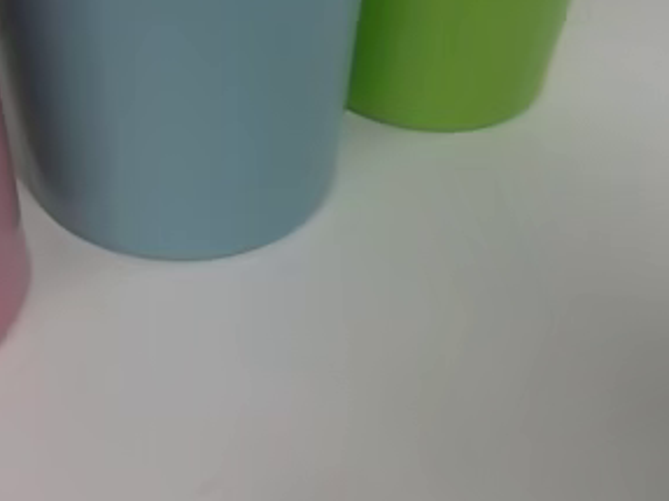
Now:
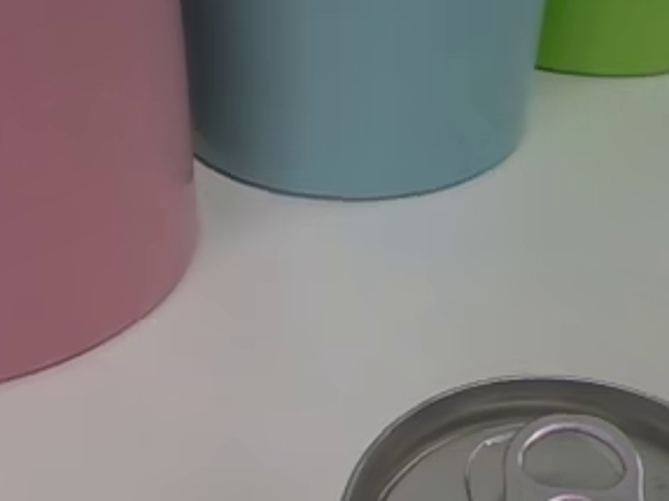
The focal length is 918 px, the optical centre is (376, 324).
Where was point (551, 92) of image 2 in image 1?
[373, 141]
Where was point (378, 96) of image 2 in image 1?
[184, 188]
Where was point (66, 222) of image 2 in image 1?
out of view
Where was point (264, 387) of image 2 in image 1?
[61, 447]
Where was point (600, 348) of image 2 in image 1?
[334, 425]
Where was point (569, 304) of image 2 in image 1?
[322, 379]
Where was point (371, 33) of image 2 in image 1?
[174, 144]
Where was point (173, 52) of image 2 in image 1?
out of view
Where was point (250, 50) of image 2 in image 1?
[75, 142]
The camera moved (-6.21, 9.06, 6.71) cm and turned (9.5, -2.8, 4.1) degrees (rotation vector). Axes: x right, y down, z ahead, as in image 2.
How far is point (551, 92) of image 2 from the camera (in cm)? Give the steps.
In image 1: (373, 141)
Lens distortion: small
With the camera's turn undone = (373, 141) rotated by (-9.5, 2.8, -4.1) degrees = (410, 294)
Parallax in y = 294 - 92 = 202 px
Pixels from centre = 294 - 324 = -30 px
Depth = (focal length * move down - pixels from centre * move ahead) / parallax = (918 * 9.06 - (-30) * 6.71) / 202 = (8317.08 - (-201.3)) / 202 = 8518.38 / 202 = 42.2 cm
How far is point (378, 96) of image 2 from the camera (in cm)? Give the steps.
In image 1: (184, 188)
Lens distortion: small
With the camera's turn undone = (184, 188) rotated by (-9.5, 2.8, -4.1) degrees = (228, 354)
Parallax in y = 354 - 96 = 258 px
Pixels from centre = 354 - 324 = 30 px
Depth = (focal length * move down - pixels from centre * move ahead) / parallax = (918 * 9.06 - 30 * 6.71) / 258 = (8317.08 - 201.3) / 258 = 8115.78 / 258 = 31.5 cm
